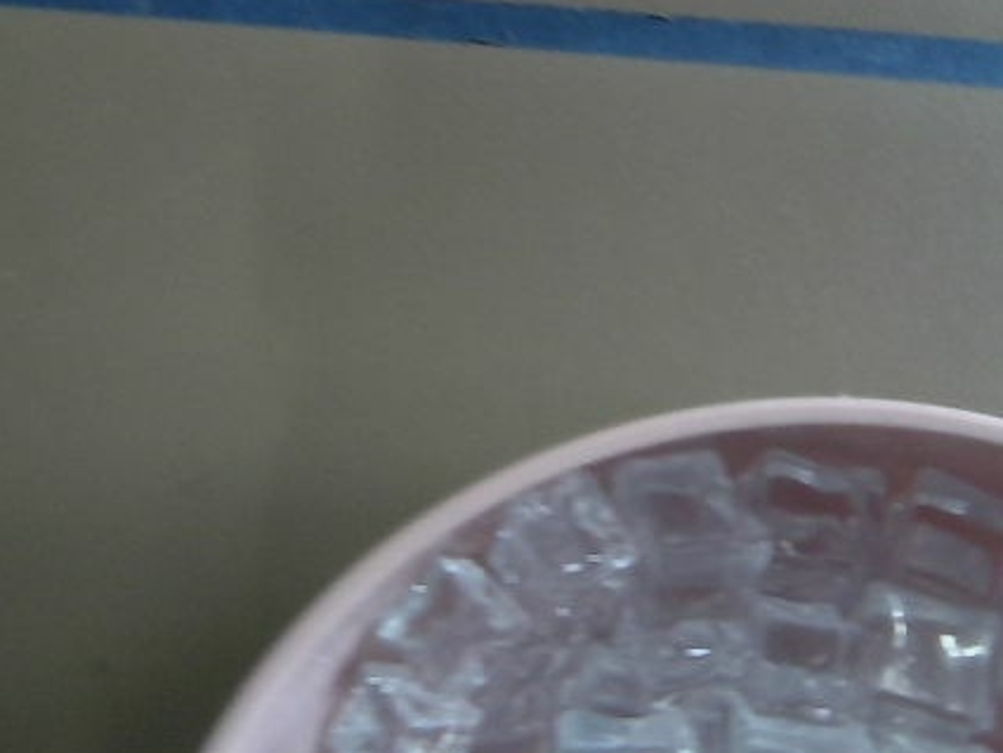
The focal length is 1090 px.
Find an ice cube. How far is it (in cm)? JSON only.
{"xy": [817, 513], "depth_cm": 18.9}
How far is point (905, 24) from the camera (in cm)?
24.2
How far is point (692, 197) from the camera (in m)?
0.246
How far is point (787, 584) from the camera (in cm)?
19.2
